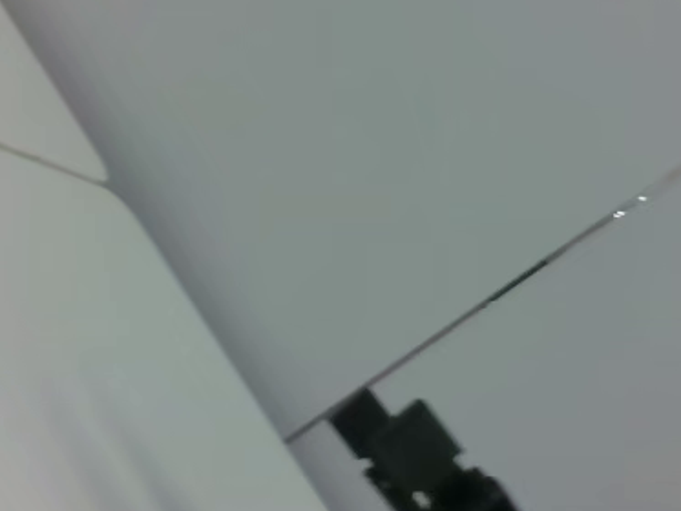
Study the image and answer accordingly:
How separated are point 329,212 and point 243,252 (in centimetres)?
6.3

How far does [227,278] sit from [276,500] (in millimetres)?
177

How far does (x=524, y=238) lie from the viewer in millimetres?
688

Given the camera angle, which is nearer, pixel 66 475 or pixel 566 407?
pixel 66 475

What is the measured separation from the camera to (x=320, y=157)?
71.9cm

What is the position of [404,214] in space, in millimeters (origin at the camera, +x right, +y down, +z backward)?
(40, -26, -705)

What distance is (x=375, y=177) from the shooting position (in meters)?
0.710

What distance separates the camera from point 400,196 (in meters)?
0.706

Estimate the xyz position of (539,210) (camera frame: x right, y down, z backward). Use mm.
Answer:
(120, -27, -687)

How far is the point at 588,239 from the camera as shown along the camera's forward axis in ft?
2.232

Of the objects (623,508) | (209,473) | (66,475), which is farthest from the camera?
(623,508)

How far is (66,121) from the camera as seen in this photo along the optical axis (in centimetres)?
71.7

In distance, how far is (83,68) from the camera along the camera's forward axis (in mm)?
762

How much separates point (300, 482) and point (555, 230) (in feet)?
0.709

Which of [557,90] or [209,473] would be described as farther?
[557,90]

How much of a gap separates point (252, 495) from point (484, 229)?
0.748 feet

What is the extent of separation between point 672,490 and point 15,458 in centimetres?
41.4

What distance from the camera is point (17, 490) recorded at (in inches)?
14.89

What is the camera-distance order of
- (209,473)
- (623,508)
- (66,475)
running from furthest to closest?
(623,508)
(209,473)
(66,475)

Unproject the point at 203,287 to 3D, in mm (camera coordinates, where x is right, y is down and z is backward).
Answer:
(-90, 21, -728)

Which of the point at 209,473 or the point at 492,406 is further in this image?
the point at 492,406

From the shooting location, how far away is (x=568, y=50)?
690 millimetres

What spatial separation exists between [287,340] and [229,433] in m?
0.121
